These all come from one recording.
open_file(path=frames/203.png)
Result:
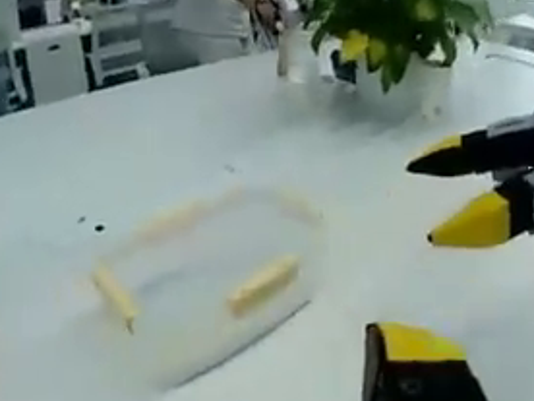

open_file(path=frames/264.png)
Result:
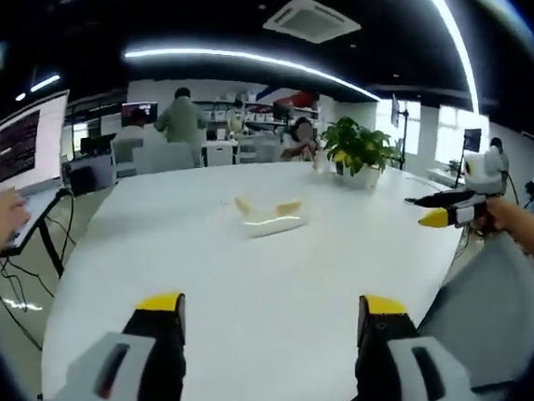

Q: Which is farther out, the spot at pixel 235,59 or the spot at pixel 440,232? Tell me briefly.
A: My answer is the spot at pixel 235,59.
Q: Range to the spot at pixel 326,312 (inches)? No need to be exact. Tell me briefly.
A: That's 9 inches.
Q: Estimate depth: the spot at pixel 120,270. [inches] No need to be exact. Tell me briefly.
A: Depth: 11 inches.
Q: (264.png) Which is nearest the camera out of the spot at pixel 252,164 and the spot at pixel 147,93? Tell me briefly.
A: The spot at pixel 252,164 is closer to the camera.
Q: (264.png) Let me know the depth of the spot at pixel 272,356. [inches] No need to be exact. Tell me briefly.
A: I'd say 7 inches.
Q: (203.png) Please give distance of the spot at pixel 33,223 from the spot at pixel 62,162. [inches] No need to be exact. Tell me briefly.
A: My estimate is 7 inches.
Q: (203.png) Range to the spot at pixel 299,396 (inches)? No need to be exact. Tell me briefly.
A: The camera is 11 inches from the spot at pixel 299,396.
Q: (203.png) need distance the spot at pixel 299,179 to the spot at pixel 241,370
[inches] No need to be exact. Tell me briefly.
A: It's about 12 inches.
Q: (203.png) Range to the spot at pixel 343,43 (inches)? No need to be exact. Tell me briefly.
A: 25 inches or so.
